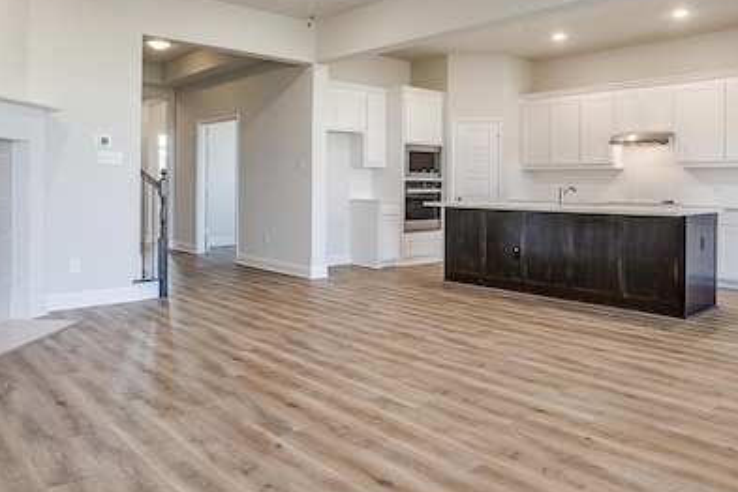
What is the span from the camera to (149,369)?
3737mm

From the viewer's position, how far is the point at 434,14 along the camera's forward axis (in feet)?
17.7

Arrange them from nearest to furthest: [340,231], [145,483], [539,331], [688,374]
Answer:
[145,483] < [688,374] < [539,331] < [340,231]

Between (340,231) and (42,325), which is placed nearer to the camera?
(42,325)

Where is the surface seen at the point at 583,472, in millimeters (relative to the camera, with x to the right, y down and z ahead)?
(847, 884, 2413)

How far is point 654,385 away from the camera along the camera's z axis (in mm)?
3377

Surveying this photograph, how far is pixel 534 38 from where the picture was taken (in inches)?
287

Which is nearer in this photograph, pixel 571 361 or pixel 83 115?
pixel 571 361

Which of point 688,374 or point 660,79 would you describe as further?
point 660,79

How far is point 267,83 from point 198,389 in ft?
16.9

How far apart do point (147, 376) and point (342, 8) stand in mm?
4328

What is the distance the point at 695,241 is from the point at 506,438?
330 centimetres

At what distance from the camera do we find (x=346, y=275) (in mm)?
7372

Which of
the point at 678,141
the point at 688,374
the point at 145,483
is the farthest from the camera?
the point at 678,141

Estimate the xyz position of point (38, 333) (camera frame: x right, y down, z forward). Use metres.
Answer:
(-2.45, 0.63, 4.55)

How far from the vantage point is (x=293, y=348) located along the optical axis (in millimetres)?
4161

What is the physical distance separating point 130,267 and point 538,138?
561 centimetres

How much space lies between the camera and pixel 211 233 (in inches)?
421

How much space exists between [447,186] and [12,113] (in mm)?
5470

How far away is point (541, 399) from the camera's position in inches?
126

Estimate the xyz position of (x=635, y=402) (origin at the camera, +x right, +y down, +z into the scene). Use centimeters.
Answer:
(138, 80, 313)

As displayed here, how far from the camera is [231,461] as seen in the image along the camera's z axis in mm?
2531

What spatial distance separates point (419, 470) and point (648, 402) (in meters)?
1.42
